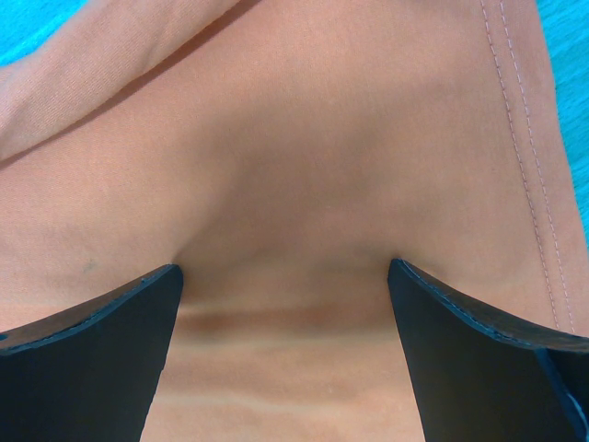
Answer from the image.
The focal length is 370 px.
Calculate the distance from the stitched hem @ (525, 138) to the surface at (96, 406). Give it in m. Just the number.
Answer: 0.163
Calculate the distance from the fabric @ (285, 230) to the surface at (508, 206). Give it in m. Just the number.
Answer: 0.090
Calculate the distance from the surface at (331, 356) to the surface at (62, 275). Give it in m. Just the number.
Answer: 0.124
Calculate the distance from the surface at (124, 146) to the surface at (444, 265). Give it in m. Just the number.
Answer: 0.137
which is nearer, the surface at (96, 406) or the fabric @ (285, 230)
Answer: surface at (96, 406)
